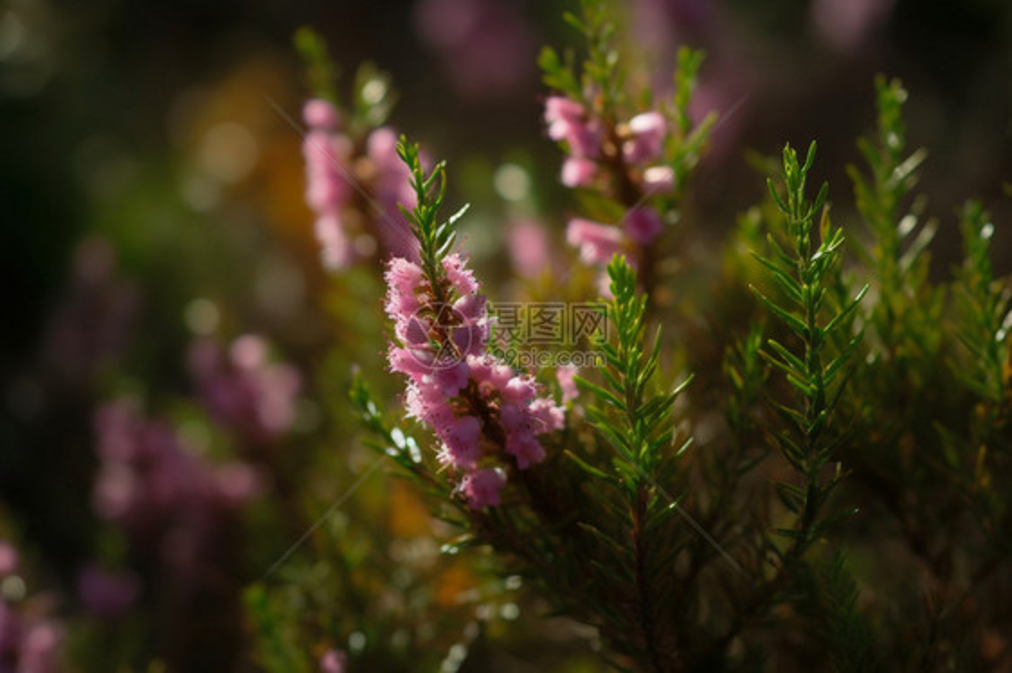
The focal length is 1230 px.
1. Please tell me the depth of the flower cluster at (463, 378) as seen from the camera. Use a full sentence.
The depth at the flower cluster at (463, 378) is 17.8 cm.
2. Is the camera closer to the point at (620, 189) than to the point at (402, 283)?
nope
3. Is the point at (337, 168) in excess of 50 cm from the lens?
nope
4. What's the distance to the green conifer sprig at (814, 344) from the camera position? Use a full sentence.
From the look of it, the green conifer sprig at (814, 344) is 17.7 cm from the camera.
